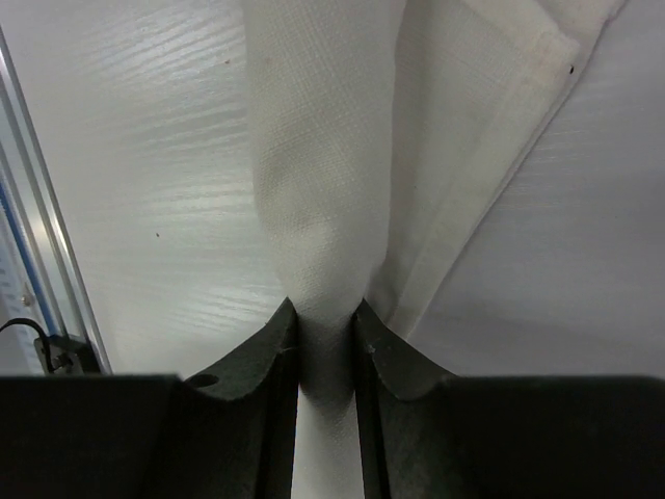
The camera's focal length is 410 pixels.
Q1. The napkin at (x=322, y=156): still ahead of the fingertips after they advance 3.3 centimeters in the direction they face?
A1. No

